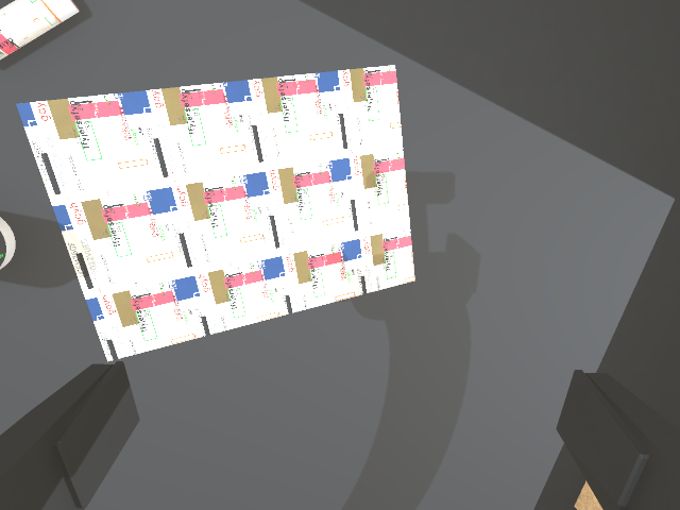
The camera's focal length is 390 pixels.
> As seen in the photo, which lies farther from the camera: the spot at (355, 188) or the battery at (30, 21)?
spot at (355, 188)
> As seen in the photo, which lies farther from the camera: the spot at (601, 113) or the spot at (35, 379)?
spot at (601, 113)
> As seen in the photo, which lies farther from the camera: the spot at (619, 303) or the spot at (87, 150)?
spot at (619, 303)
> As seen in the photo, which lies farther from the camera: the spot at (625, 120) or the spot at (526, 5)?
spot at (625, 120)
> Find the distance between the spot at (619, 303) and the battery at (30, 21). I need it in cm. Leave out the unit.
66.9
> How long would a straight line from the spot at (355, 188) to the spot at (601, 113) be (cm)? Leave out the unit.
135.2
